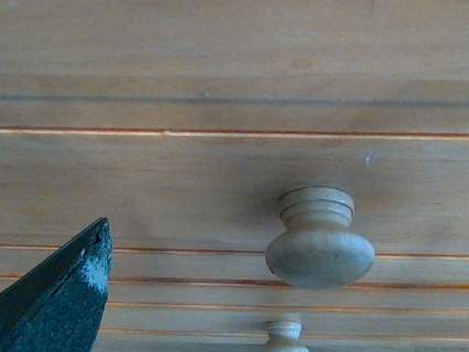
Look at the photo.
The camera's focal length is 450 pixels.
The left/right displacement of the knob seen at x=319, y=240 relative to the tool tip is 0.7 cm to the right.
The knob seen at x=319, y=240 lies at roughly 9.5 cm from the camera.
